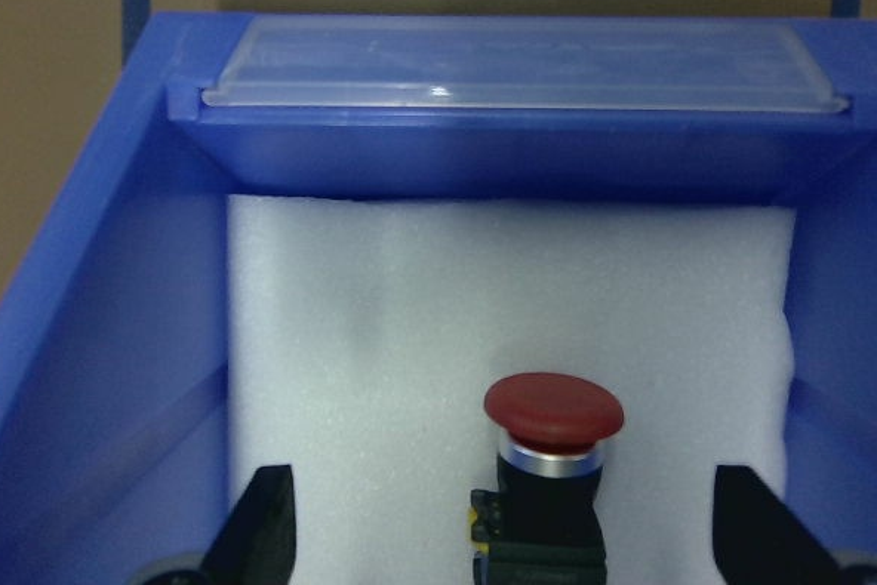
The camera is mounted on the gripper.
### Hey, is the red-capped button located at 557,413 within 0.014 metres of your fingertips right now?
No

